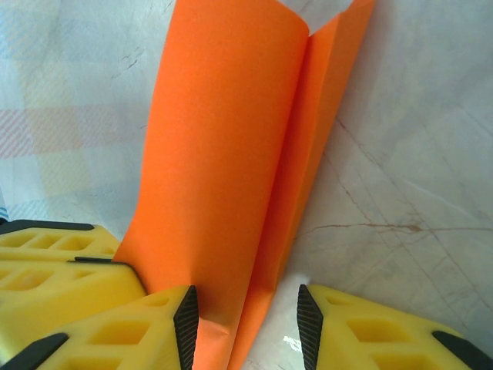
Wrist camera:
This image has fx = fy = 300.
Prompt: How do I get my jaws over to the orange paper at x=223, y=107? Need all three directions. (Unit: inches) Leave out the unit. Count right and down and forward as positive.
Response: [-0.2, -2.3, 0.2]

